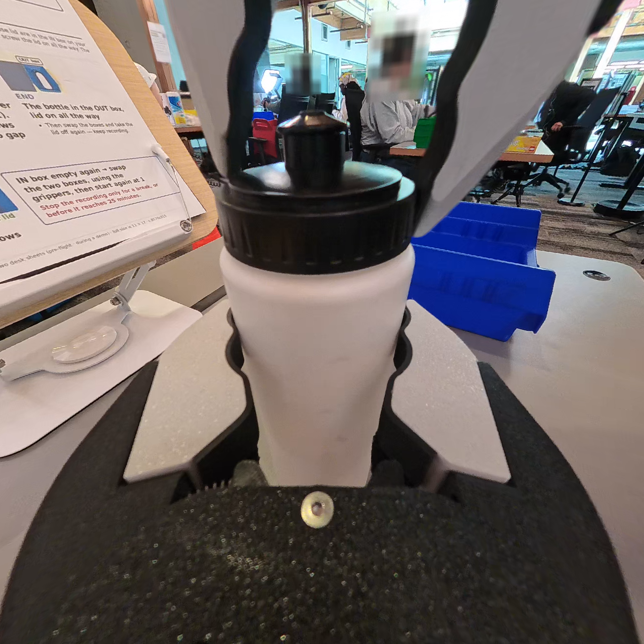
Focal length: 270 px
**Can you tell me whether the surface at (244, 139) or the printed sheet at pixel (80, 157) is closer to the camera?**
the surface at (244, 139)

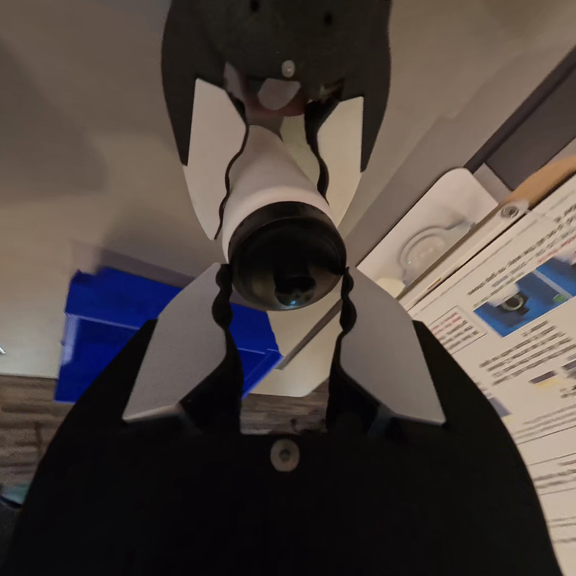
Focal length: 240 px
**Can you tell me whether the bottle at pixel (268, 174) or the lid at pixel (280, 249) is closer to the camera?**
the lid

